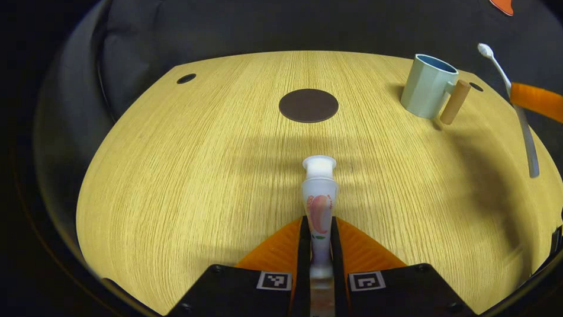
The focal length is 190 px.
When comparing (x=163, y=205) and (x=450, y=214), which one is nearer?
(x=450, y=214)

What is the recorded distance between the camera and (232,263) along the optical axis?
0.16 meters

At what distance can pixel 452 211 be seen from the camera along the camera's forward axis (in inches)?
5.72

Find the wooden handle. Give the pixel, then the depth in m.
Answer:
[454, 101], 0.183 m

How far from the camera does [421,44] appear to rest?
0.36 m

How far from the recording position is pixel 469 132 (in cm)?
20.4

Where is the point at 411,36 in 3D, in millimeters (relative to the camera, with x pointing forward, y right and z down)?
(343, 361, -410)

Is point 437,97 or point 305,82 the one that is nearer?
point 437,97

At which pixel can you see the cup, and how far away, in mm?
[427, 86], 205 mm

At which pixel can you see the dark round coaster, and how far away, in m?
[308, 105], 0.282 m

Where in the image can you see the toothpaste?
(319, 194)

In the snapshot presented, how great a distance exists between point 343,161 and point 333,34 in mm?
444

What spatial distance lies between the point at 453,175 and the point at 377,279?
21.8 centimetres

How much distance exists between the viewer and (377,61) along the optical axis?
15.32 inches

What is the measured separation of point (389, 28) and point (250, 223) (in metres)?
0.60

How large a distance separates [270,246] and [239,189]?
0.11 meters

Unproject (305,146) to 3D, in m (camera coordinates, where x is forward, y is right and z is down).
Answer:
(0.232, 0.029, -0.017)

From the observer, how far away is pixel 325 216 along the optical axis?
0.12m

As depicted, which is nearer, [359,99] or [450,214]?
[450,214]

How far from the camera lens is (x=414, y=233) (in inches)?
5.71

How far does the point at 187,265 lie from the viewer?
0.511 ft
